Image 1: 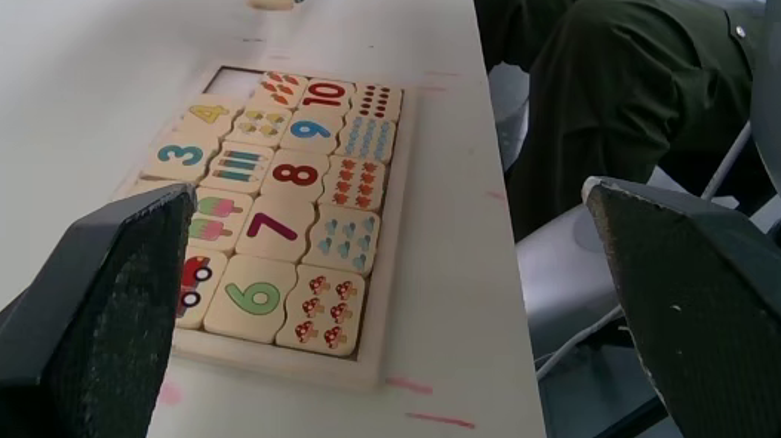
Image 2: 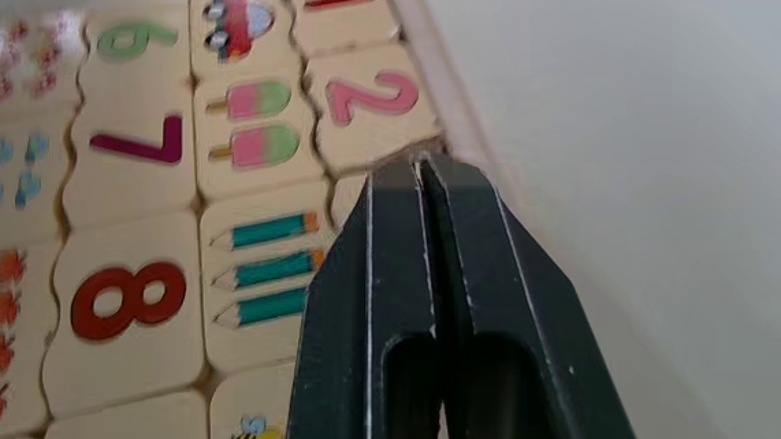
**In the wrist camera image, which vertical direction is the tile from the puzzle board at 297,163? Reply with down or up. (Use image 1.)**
Down

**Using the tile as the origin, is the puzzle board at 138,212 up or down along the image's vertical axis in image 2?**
Up

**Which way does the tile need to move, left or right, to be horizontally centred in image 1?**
Right

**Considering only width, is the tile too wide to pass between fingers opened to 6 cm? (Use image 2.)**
No

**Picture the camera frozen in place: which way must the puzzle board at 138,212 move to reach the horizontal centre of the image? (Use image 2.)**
Right

